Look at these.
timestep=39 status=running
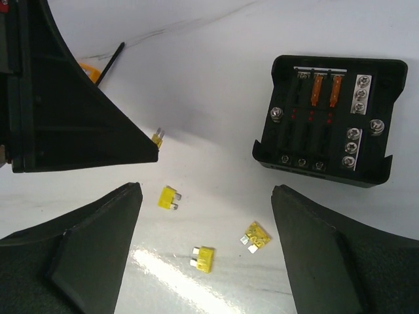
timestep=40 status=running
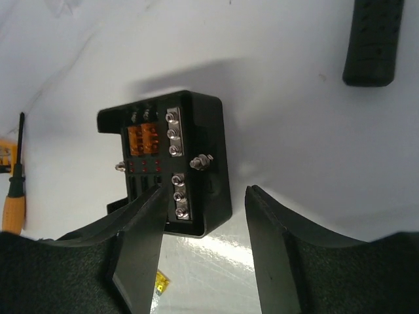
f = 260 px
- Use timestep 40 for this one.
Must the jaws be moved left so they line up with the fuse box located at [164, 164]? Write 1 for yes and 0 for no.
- 1
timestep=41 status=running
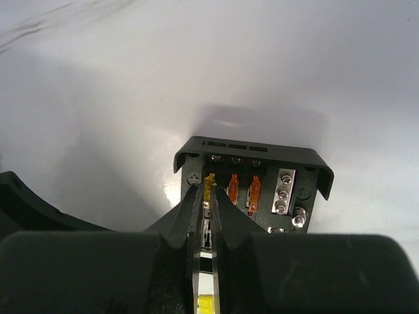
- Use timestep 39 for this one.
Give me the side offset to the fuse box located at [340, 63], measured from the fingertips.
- 9.9 cm to the right
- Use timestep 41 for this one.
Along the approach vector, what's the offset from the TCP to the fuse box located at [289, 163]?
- 1.0 cm
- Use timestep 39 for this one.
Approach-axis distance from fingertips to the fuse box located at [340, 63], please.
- 8.9 cm
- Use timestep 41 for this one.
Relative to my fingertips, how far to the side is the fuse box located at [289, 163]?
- 5.0 cm to the right
